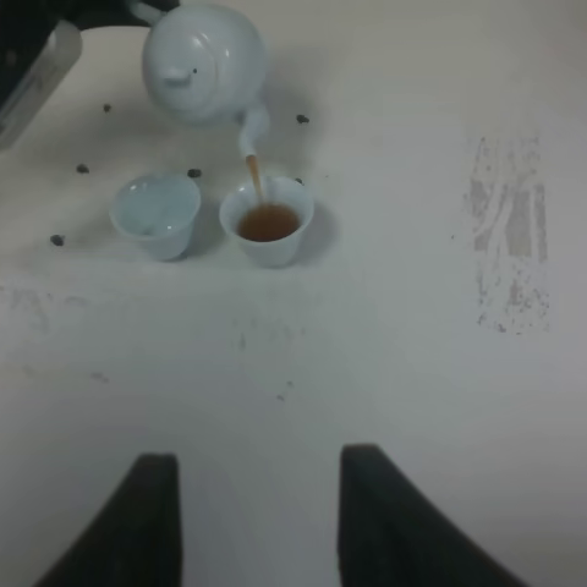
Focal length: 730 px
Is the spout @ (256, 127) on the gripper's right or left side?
right
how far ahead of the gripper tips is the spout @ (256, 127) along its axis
roughly 39.1 centimeters
